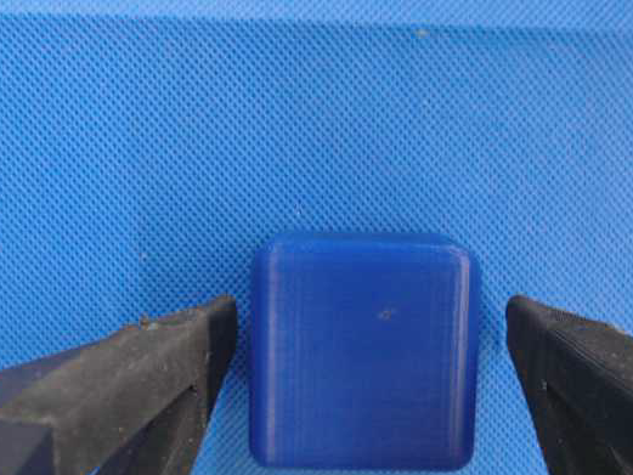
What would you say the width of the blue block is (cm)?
3.8 centimeters
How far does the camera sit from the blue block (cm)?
12.9 centimeters
